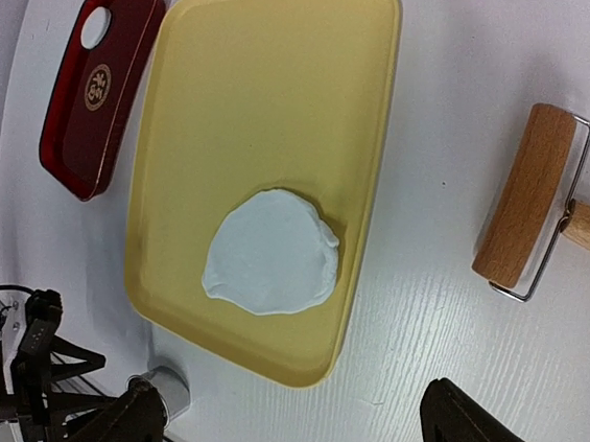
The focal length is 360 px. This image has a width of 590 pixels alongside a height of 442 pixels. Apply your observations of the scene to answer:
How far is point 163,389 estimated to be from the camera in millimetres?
301

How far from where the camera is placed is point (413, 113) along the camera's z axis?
0.216m

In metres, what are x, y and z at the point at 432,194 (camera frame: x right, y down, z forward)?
(0.086, -0.016, 0.214)

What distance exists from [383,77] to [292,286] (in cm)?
15.6

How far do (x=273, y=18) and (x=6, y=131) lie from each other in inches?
22.13

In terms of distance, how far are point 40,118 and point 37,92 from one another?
0.052 metres

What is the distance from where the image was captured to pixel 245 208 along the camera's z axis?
26.7 cm

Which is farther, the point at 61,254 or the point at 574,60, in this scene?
the point at 61,254

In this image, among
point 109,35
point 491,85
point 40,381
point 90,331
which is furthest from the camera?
point 90,331

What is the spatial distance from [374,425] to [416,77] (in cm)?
24.9

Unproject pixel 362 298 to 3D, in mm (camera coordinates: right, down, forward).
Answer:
(46, 52, 238)

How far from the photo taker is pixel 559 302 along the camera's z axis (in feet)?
0.591

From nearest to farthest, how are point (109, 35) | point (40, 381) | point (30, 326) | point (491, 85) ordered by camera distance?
point (491, 85)
point (30, 326)
point (40, 381)
point (109, 35)

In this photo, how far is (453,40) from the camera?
199 mm

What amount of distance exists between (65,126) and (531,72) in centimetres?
49.0

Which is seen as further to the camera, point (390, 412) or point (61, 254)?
point (61, 254)

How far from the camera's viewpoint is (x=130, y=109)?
1.079ft

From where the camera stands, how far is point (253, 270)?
0.874 ft

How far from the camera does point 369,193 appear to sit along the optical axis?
9.06 inches

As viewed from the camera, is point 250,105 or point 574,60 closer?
point 574,60

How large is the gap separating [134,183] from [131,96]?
0.298 feet

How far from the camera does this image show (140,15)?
320mm

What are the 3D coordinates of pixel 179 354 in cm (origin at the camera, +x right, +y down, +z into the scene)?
(-11.1, 12.8, 31.7)
